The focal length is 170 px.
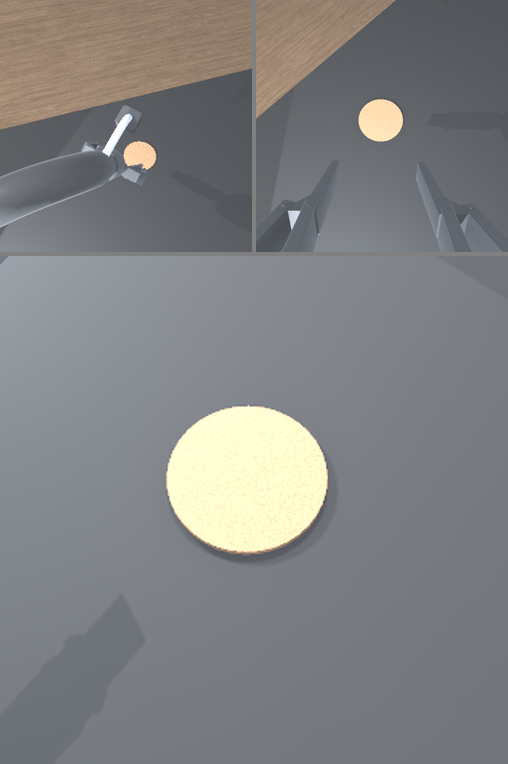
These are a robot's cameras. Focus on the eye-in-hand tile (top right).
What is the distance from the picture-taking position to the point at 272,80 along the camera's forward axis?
4.343 ft

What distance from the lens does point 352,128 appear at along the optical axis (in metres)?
0.331

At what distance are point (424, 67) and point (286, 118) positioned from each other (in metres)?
0.312

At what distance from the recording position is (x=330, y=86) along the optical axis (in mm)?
359

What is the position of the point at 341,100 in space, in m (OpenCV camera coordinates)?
(-0.084, -0.053, 0.349)

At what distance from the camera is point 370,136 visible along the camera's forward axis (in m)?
0.323

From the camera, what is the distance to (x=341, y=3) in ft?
5.173

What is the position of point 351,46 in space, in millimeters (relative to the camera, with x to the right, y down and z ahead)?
(-71, -186, 391)

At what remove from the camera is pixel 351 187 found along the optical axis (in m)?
0.299

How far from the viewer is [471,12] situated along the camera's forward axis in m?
0.424

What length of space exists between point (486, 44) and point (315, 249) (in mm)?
535

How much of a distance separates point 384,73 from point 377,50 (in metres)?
0.065

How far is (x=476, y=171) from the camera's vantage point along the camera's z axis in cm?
31.0

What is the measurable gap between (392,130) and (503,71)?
10.95 inches

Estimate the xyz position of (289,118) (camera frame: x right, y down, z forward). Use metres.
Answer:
(-0.189, -0.015, 0.336)

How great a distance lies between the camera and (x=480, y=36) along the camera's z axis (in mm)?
401
